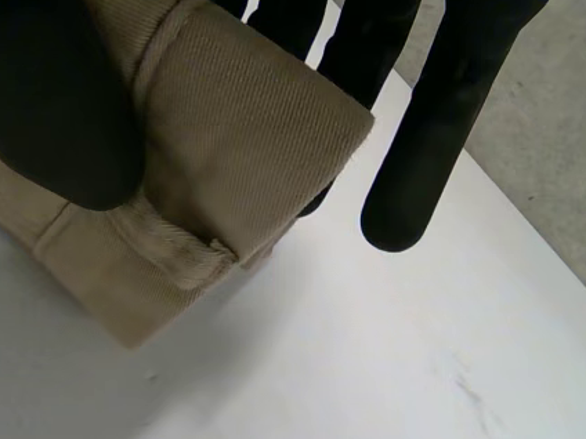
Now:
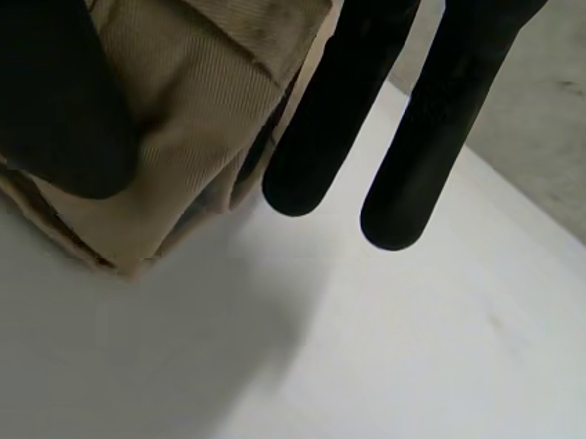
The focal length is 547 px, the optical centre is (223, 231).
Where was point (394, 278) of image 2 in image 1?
[378, 345]
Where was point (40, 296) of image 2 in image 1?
[49, 346]
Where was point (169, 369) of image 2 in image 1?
[142, 417]
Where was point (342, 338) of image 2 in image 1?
[307, 402]
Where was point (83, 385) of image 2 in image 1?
[69, 424]
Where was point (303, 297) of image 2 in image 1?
[280, 359]
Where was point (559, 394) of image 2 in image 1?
out of view
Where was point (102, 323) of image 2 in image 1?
[95, 373]
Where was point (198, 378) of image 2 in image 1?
[165, 427]
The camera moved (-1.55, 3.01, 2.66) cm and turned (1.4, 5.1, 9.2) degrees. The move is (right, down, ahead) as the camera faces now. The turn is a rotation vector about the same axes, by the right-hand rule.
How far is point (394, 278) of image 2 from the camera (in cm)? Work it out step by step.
Match in image 1: (378, 345)
Lens distortion: small
With the camera's turn undone = (378, 345) rotated by (-1.4, -5.1, -9.2) degrees = (344, 334)
Disparity in y = 334 - 278 = 56 px
Pixels from centre = 334 - 231 = 103 px
Depth = (focal length * move down - pixels from centre * move ahead) / disparity = (547 * 3.01 - 103 * 2.66) / 56 = (1646.47 - 273.98) / 56 = 1372.49 / 56 = 24.5 cm
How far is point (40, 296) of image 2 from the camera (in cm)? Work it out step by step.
Match in image 1: (49, 346)
Lens distortion: small
With the camera's turn undone = (49, 346) rotated by (-1.4, -5.1, -9.2) degrees = (15, 395)
Disparity in y = 395 - 296 = 99 px
Pixels from centre = 395 - 231 = 164 px
Depth = (focal length * move down - pixels from centre * move ahead) / disparity = (547 * 3.01 - 164 * 2.66) / 99 = (1646.47 - 436.24) / 99 = 1210.23 / 99 = 12.2 cm
